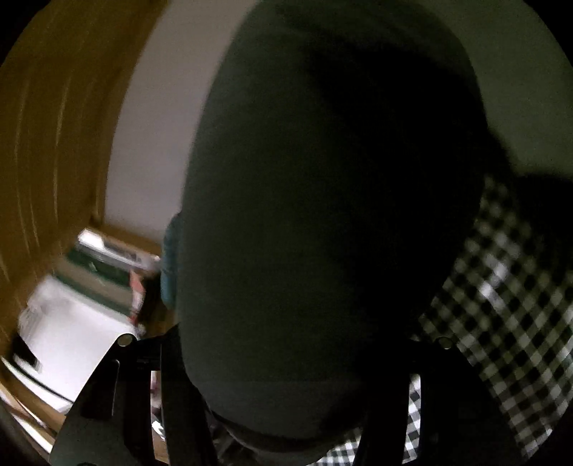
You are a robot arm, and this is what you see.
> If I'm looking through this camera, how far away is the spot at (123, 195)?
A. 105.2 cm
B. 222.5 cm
A. 105.2 cm
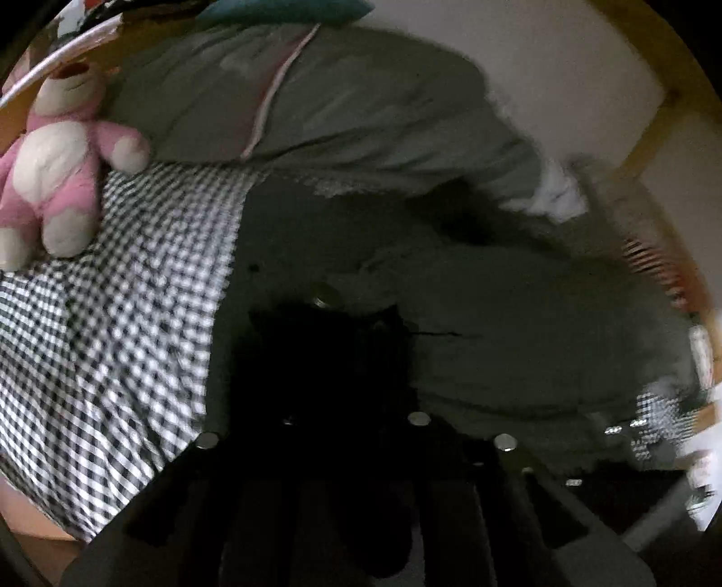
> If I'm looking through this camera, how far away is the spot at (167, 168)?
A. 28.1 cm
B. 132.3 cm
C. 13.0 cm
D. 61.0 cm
A. 28.1 cm
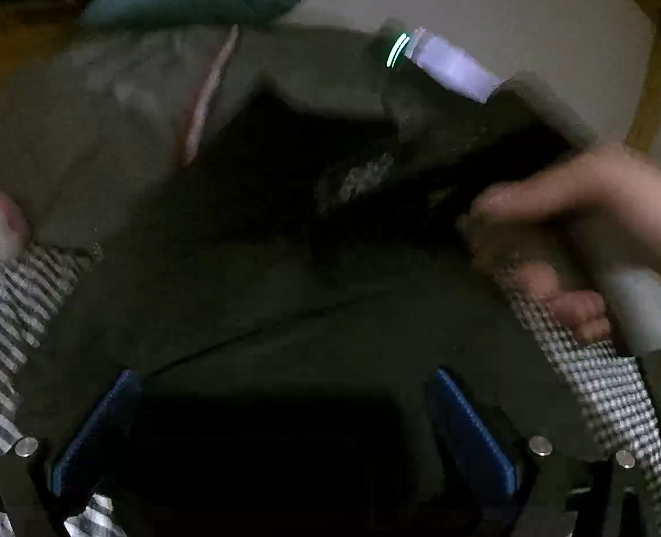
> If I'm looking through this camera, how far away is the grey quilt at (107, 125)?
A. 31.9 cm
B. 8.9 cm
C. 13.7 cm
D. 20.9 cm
A. 31.9 cm
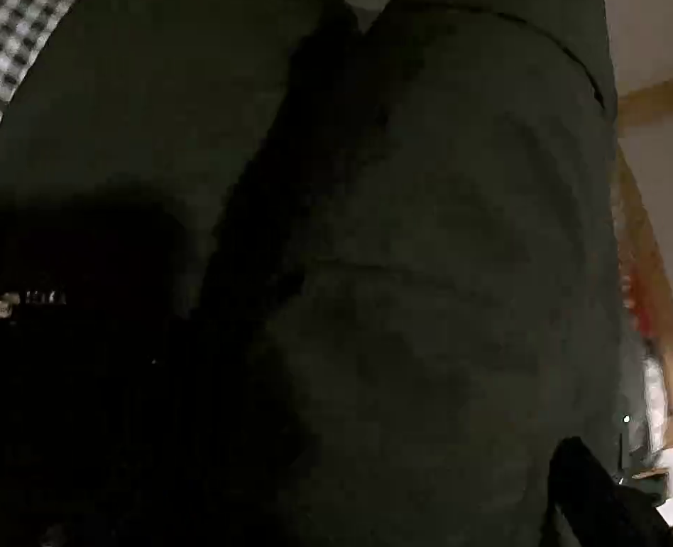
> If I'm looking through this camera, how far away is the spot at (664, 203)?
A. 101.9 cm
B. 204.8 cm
A. 101.9 cm
